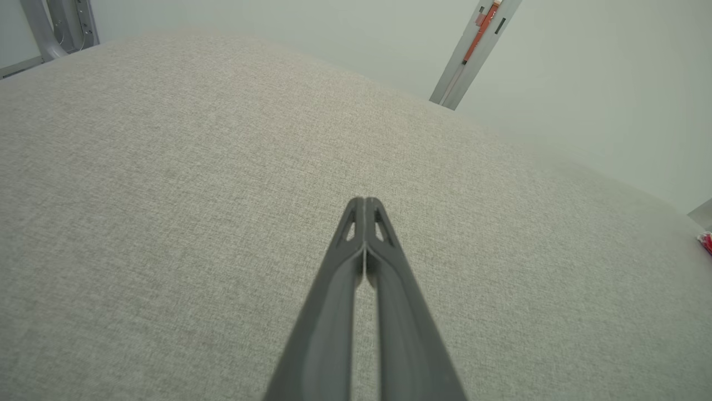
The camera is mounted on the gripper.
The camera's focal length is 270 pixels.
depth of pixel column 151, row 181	176 mm.
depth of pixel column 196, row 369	125 mm.
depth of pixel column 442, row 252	207 mm.
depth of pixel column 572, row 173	399 mm.
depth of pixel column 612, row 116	708 mm.
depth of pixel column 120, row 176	173 mm.
